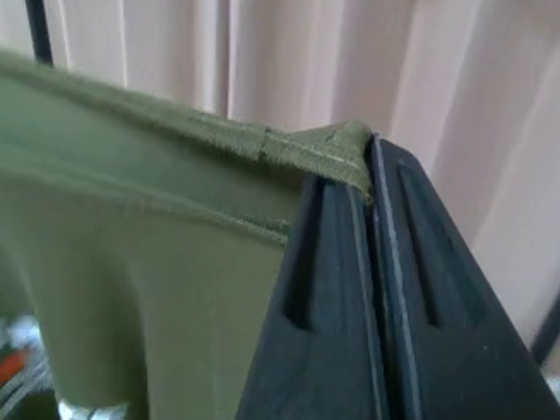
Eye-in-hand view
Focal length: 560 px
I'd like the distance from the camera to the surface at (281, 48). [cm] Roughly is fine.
84cm.
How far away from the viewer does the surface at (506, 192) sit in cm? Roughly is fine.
79cm.
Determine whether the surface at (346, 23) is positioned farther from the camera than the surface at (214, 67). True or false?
False.
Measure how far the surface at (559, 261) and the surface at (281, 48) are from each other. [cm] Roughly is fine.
54cm.
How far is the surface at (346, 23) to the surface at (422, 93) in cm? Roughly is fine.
15cm.
